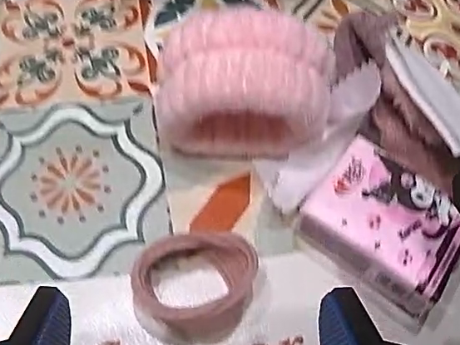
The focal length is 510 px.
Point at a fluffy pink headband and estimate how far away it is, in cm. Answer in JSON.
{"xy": [244, 80], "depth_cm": 20.6}
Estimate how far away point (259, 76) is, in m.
0.206
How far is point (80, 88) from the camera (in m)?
0.274
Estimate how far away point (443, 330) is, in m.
0.206
